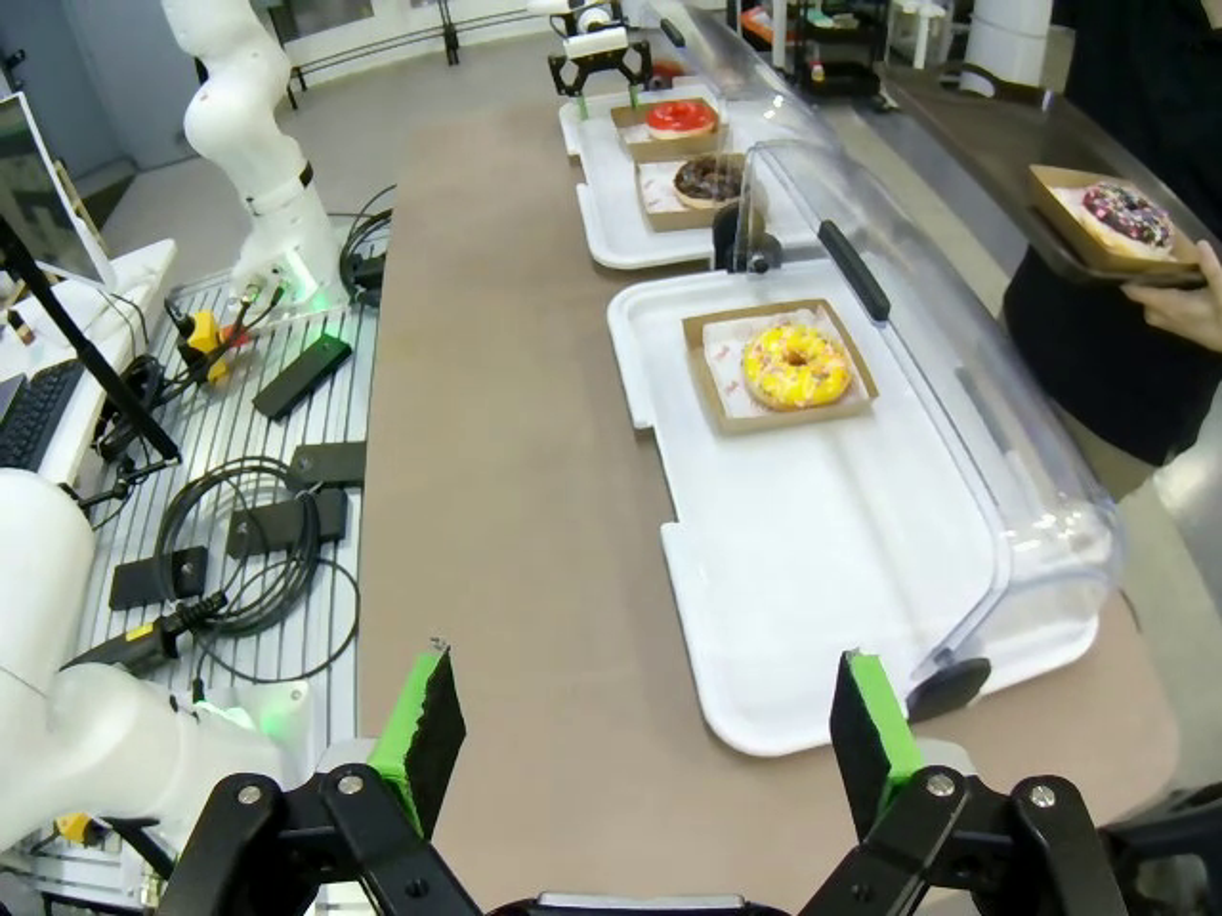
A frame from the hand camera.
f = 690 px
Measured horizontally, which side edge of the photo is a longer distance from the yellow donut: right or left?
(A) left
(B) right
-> (A)
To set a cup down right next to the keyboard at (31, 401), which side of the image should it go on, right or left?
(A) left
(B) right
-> (A)
